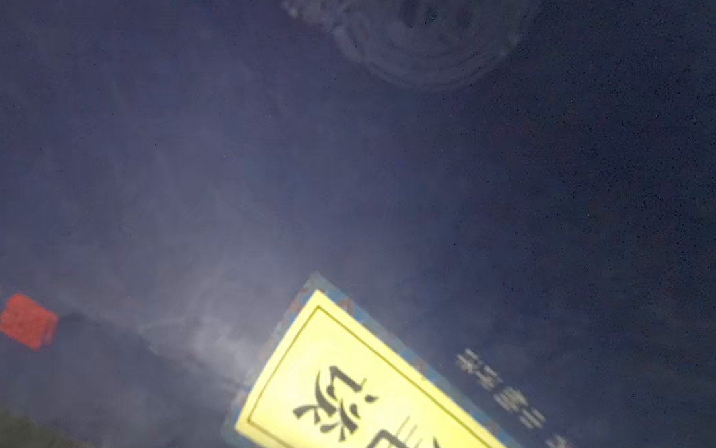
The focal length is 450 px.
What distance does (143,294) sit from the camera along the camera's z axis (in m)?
0.071

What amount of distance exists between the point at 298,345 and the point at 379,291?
0.058 ft

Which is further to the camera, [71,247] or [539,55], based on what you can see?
[539,55]

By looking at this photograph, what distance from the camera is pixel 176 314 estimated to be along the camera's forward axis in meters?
0.074

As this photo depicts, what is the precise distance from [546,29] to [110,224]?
81 mm

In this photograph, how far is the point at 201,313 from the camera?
0.249 feet

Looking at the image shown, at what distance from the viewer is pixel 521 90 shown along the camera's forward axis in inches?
3.54

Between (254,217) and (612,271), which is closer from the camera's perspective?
(254,217)

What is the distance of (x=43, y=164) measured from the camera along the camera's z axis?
6.2 cm

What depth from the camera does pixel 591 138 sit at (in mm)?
93

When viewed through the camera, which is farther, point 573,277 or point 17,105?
point 573,277

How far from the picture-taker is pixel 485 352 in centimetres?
9.5

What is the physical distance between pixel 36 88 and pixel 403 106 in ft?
0.195

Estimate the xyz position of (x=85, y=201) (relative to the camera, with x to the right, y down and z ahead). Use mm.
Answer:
(-42, -3, 64)

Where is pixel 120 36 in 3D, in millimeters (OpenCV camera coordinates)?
(-37, -27, 66)

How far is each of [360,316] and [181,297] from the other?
0.109ft

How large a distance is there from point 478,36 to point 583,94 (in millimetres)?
22

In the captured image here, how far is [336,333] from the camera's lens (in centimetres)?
8.5

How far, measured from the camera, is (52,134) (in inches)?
2.45

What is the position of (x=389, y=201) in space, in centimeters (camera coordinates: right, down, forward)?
(0.5, -0.3, 8.4)
